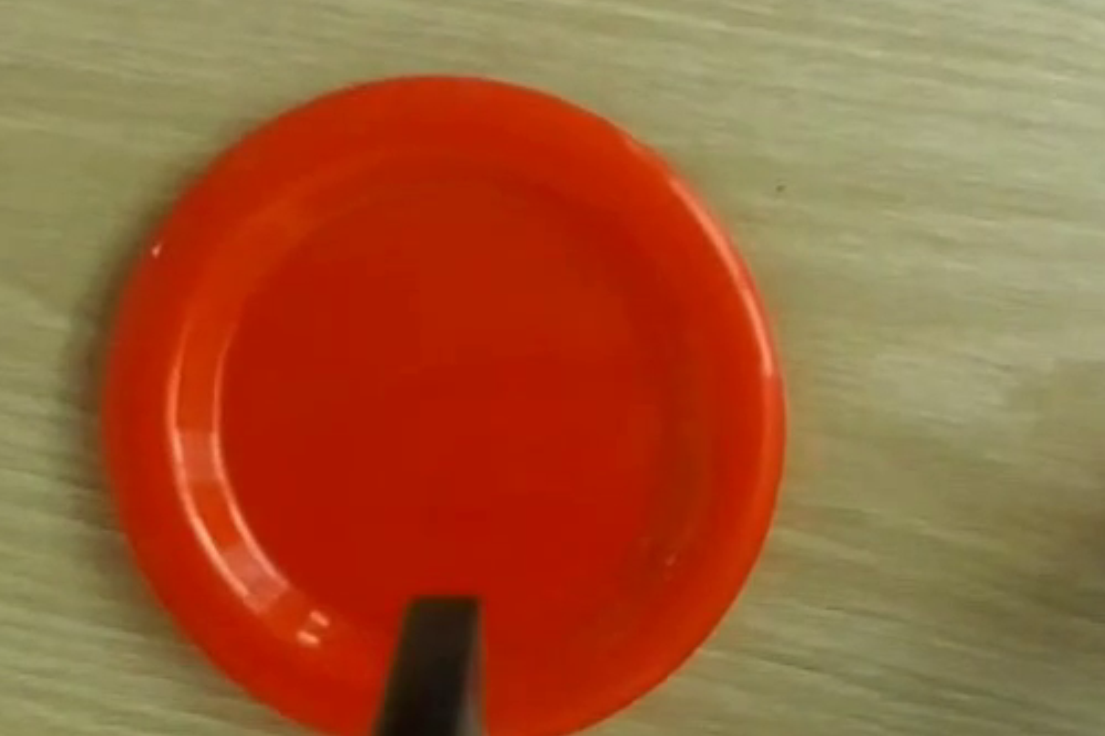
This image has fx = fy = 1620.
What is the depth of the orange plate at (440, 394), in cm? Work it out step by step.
True span ≈ 13.6 cm
Edge pixels: (105, 395), (782, 427)
Span in the image = sqrt((782 - 105)^2 + (427 - 395)^2) = 678 px
Distance = focal length * true span / span in the image = 1620 * 13.6 / 678 = 32.5 cm
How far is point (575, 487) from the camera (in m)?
0.33
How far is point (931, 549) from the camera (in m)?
0.34
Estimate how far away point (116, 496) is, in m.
0.33
